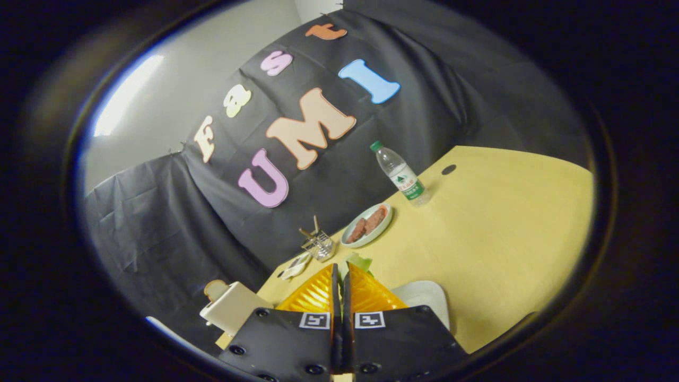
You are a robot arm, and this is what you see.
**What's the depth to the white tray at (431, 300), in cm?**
About 17.3 centimetres.

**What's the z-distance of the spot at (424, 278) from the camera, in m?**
About 0.235 metres.

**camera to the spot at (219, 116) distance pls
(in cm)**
About 84.1 centimetres.

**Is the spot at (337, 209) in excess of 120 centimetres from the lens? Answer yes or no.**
No.

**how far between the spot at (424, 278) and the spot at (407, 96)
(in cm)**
About 79.3 centimetres.

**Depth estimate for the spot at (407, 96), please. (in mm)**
About 619 millimetres.

